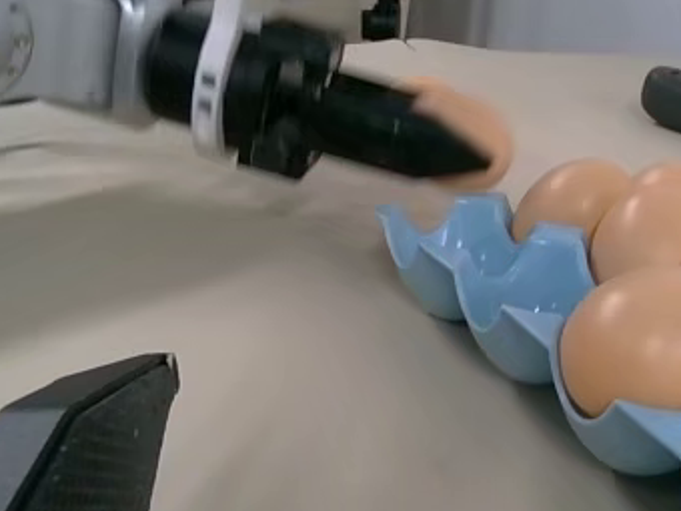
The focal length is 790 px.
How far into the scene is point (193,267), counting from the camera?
297 mm from the camera.
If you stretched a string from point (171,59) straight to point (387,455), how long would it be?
I get 194 mm.
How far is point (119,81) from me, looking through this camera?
Maybe 333 mm.
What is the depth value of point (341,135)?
Estimated at 314 mm.
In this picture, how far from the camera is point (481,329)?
Maybe 227 mm.
